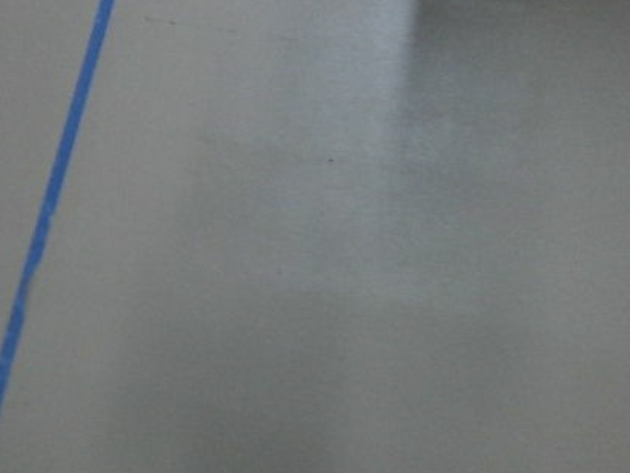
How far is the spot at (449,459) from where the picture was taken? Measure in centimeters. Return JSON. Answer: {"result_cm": 41.0}
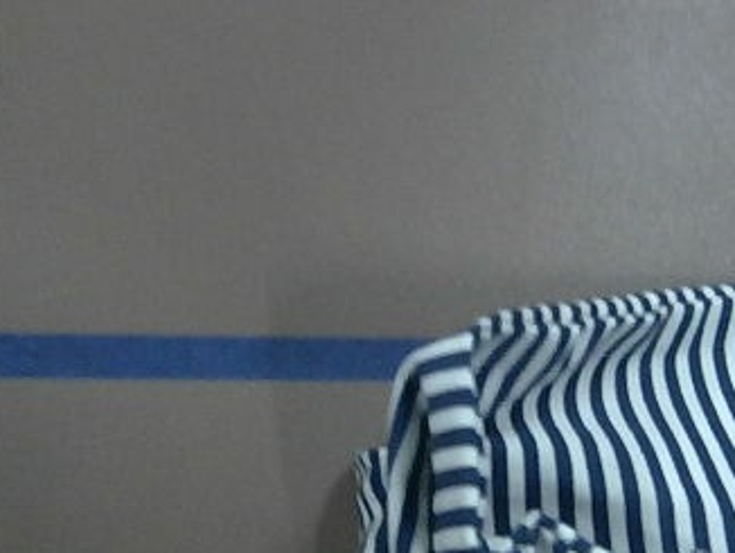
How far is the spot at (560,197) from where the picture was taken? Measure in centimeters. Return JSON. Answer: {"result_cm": 24.3}
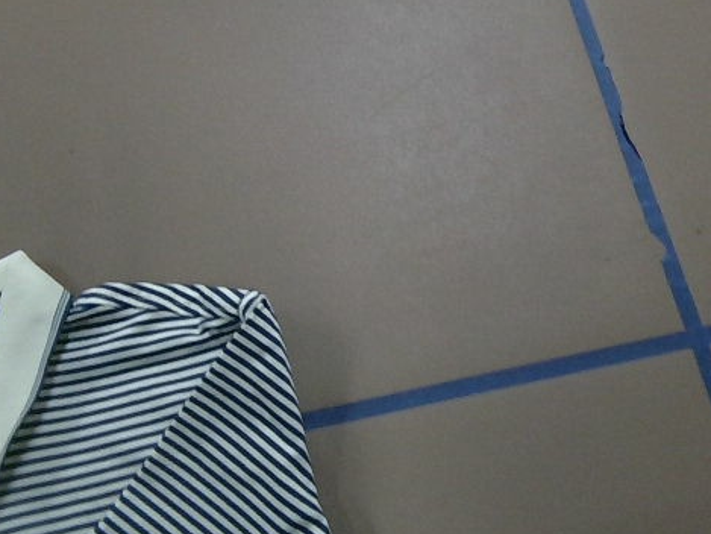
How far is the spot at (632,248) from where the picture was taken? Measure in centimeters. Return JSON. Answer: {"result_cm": 40.1}
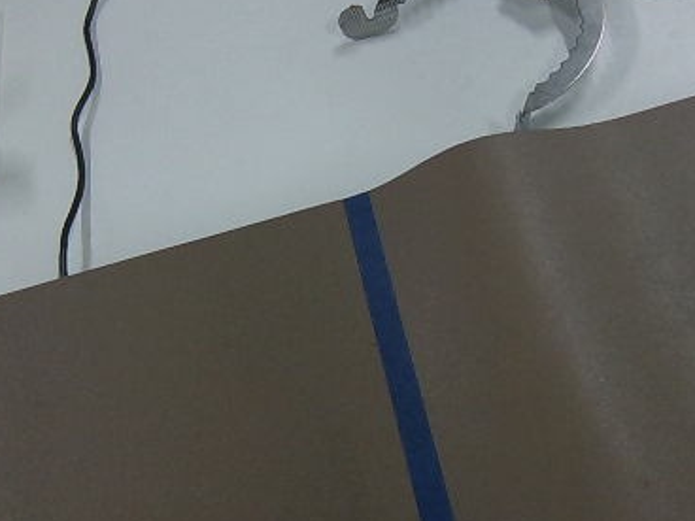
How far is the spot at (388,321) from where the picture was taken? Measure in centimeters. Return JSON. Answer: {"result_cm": 29.9}
